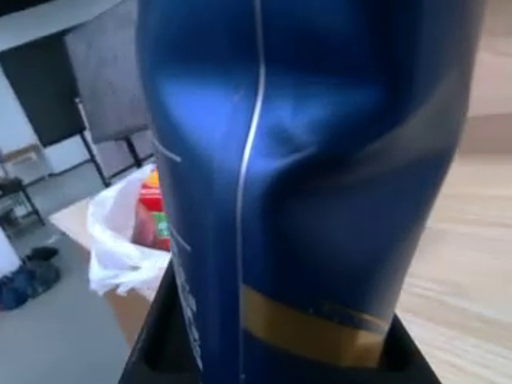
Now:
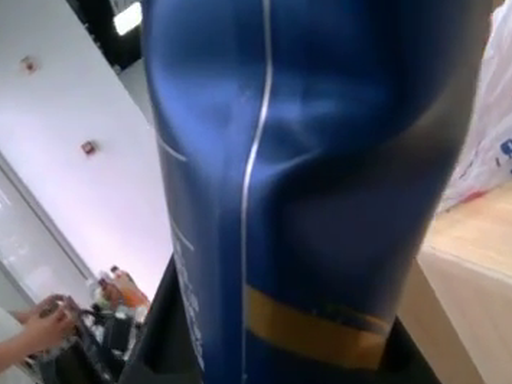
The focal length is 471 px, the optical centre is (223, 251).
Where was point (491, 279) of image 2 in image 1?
hidden
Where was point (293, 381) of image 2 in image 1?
on the gripper
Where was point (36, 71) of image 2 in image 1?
out of view
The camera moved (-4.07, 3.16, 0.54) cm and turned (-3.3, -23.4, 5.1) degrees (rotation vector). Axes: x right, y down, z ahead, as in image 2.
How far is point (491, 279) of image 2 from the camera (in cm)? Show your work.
Same point in image 1: hidden, so can't triangulate
Depth ≈ 36.1 cm
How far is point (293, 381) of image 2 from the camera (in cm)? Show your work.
Same point in image 1: it moves with the camera, so can't triangulate
Depth ≈ 6.2 cm
